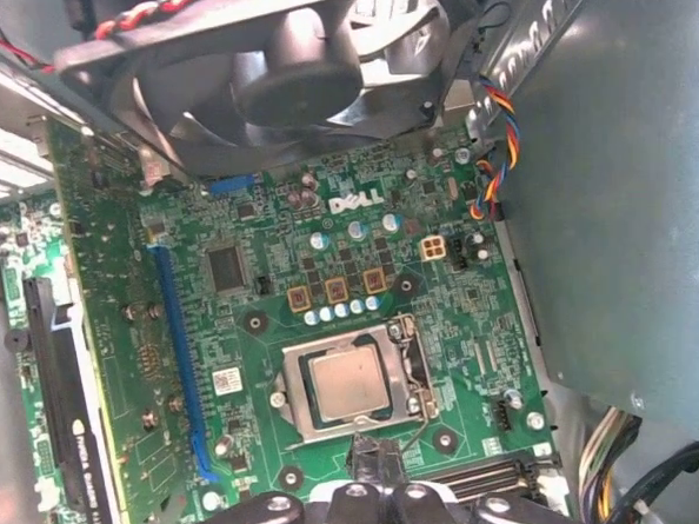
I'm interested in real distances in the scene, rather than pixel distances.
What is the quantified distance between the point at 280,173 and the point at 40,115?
0.100 meters

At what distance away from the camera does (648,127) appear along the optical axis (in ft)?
0.394

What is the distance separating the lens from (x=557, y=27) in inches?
5.83

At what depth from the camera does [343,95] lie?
5.40 inches

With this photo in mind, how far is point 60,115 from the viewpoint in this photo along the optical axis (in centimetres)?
16.9

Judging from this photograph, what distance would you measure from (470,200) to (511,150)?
0.073m

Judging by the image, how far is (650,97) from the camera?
4.61 inches

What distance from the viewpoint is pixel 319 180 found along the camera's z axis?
23.3 cm

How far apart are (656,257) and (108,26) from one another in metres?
0.145

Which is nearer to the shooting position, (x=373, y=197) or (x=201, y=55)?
(x=201, y=55)

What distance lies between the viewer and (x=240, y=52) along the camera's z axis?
11.4cm

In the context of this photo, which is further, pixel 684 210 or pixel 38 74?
pixel 38 74

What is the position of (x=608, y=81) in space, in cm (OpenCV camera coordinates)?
(7.4, -5.1, 13.2)

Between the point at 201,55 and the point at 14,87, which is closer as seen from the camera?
the point at 201,55

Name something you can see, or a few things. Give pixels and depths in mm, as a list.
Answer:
- black fan (288, 70): 119 mm
- green motherboard (265, 270): 229 mm
- cpu (348, 382): 217 mm

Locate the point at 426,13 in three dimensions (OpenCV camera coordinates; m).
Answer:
(0.019, -0.063, 0.117)

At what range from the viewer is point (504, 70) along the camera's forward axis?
19.4 cm

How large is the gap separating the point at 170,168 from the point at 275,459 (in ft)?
0.474
